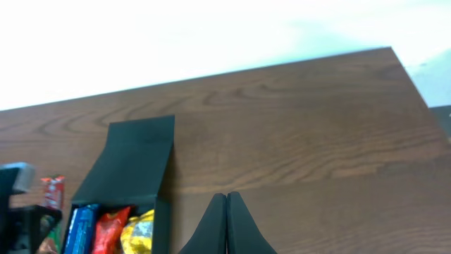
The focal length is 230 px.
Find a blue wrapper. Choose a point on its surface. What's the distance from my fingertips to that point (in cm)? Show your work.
Where the fingertips would meet: at (223, 209), depth ≈ 9.5 cm
Blue wrapper: at (82, 228), depth ≈ 46.4 cm
Forward = object depth - fingertip depth = 46.4 - 9.5 = 36.9 cm
Right of the fingertips ≈ -28.9 cm
Down from the fingertips ≈ 17.5 cm
Straight-line distance = √(forward² + right² + down²) = √(36.9² + (-28.9)² + 17.5²) = 50.0 cm
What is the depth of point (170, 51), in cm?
64.3
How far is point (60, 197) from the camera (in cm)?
40.6
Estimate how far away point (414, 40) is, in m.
0.661
